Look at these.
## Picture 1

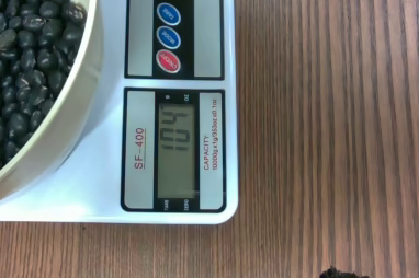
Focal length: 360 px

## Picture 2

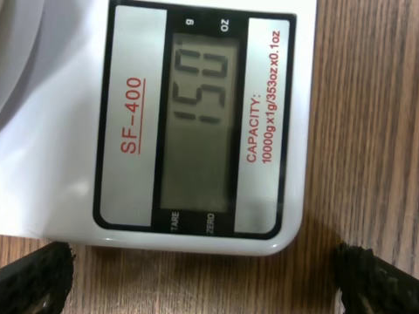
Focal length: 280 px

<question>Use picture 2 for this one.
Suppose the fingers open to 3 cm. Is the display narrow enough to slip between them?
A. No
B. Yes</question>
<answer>B</answer>
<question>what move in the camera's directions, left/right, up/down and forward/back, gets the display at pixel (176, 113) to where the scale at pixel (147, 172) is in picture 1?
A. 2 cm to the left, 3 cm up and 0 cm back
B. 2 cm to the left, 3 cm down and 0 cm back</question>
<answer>B</answer>
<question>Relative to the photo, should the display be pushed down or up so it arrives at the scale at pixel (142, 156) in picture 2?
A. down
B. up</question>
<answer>A</answer>
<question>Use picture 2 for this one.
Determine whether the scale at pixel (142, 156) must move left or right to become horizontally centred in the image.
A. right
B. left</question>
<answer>A</answer>
